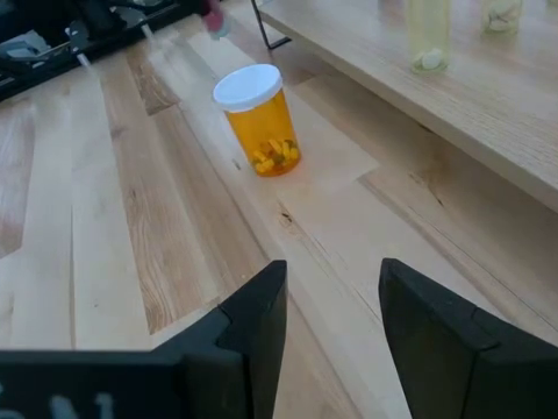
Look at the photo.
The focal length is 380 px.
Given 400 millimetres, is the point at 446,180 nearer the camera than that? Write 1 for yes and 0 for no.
1

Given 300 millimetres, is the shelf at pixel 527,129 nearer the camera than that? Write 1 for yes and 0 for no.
1

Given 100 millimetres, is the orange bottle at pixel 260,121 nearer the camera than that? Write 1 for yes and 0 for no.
0

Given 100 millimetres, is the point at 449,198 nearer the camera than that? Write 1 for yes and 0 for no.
0

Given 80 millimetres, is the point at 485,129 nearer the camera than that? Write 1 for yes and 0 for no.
0

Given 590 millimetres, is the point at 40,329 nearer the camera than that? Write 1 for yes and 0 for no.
1

